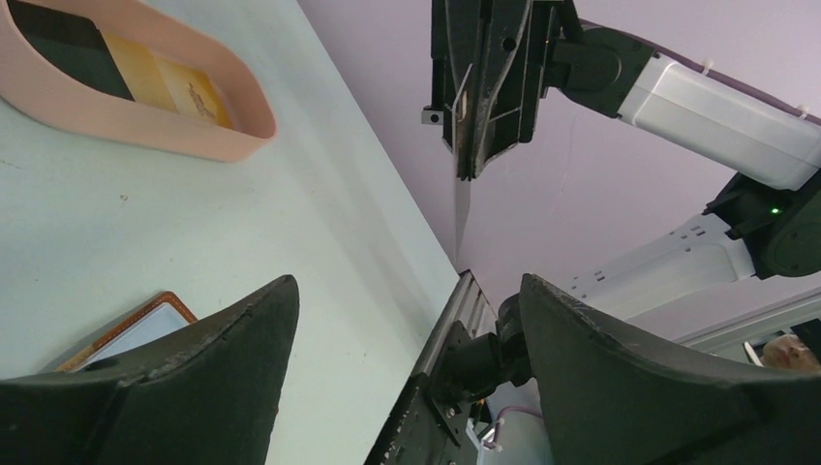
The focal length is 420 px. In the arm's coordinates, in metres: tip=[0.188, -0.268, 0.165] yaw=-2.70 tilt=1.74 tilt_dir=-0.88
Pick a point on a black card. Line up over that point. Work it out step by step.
Black card: at (68, 48)
Where the gripper would land: (139, 430)
Gap right in the picture ≈ -0.166 m
Gap up in the picture ≈ 0.162 m
Picture right, in the arm's axes = (cos(yaw), sin(yaw)) = (cos(-2.70), sin(-2.70)) = (-0.904, -0.427)
Picture up, in the arm's axes = (-sin(yaw), cos(yaw)) = (0.427, -0.904)
Move = gap right · picture right + gap up · picture up = -0.166 · (-0.904, -0.427) + 0.162 · (0.427, -0.904) = (0.219, -0.076) m
Target = tip + move = (0.188, -0.268) + (0.219, -0.076) = (0.407, -0.344) m
Length of the move = √(0.219² + (-0.076)²) = 0.232 m
Already lined up (within 0.02 m)? 0.232 ≥ 0.02, so no
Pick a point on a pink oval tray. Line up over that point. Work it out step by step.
Pink oval tray: at (208, 136)
Where the gripper would land: (139, 430)
Gap right in the picture ≈ -0.077 m, after correcting for the viewing angle (in raw pixels, the point is right of the landing spot)
Gap up in the picture ≈ 0.171 m
Picture right, in the arm's axes = (cos(yaw), sin(yaw)) = (cos(-2.70), sin(-2.70)) = (-0.904, -0.427)
Picture up, in the arm's axes = (-sin(yaw), cos(yaw)) = (0.427, -0.904)
Move = gap right · picture right + gap up · picture up = -0.077 · (-0.904, -0.427) + 0.171 · (0.427, -0.904) = (0.143, -0.122) m
Target = tip + move = (0.188, -0.268) + (0.143, -0.122) = (0.331, -0.390) m
Length of the move = √(0.143² + (-0.122)²) = 0.188 m
Already lined up (within 0.02 m)? 0.188 ≥ 0.02, so no
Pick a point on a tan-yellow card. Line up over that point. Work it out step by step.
Tan-yellow card: at (165, 82)
Where the gripper would land: (139, 430)
Gap right in the picture ≈ -0.125 m, after correcting for the viewing angle (in raw pixels, the point is right of the landing spot)
Gap up in the picture ≈ 0.212 m
Picture right, in the arm's axes = (cos(yaw), sin(yaw)) = (cos(-2.70), sin(-2.70)) = (-0.904, -0.427)
Picture up, in the arm's axes = (-sin(yaw), cos(yaw)) = (0.427, -0.904)
Move = gap right · picture right + gap up · picture up = -0.125 · (-0.904, -0.427) + 0.212 · (0.427, -0.904) = (0.204, -0.138) m
Target = tip + move = (0.188, -0.268) + (0.204, -0.138) = (0.392, -0.406) m
Length of the move = √(0.204² + (-0.138)²) = 0.246 m
Already lined up (within 0.02 m)? 0.246 ≥ 0.02, so no
